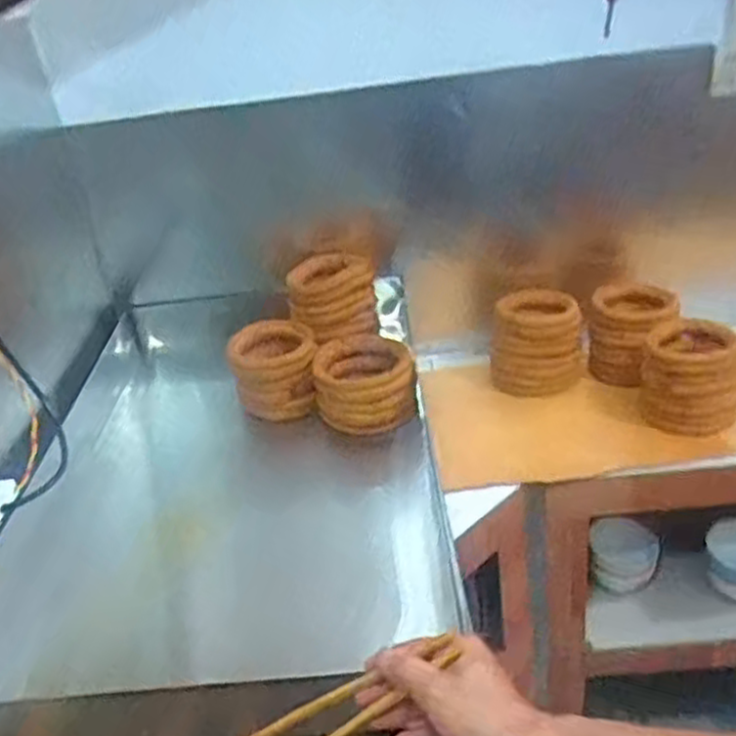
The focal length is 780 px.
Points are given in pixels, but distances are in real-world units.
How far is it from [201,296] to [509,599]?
37.76 inches

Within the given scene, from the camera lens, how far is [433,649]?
1.903 ft

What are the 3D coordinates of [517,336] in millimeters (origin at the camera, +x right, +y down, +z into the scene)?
(304, -63, 1583)

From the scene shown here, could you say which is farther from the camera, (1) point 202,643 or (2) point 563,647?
(1) point 202,643

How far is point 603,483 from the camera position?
132.5cm

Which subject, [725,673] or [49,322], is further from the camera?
[49,322]

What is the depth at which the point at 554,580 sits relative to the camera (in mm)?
1463

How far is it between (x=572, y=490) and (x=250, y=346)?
629mm

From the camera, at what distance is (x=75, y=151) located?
5.213 ft

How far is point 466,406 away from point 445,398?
1.85 inches

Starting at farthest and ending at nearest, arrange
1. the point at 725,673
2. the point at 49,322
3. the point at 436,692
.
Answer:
the point at 49,322
the point at 725,673
the point at 436,692

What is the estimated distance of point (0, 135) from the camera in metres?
1.52

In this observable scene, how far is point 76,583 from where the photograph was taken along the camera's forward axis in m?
1.77

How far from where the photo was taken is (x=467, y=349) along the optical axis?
6.133 ft

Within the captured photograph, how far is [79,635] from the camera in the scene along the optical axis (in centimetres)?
179.4

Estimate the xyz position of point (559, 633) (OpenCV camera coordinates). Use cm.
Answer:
(38.0, 52.7, 153.1)

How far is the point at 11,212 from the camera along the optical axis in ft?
5.35

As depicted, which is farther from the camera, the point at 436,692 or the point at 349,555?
the point at 349,555

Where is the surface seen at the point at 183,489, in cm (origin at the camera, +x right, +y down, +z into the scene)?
(-42.6, 28.0, 178.5)

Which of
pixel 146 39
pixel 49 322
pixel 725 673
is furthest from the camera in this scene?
pixel 49 322

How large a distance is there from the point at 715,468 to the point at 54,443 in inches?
41.94

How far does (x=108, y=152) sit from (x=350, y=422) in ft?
2.54

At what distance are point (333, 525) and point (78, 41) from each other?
112.0 centimetres
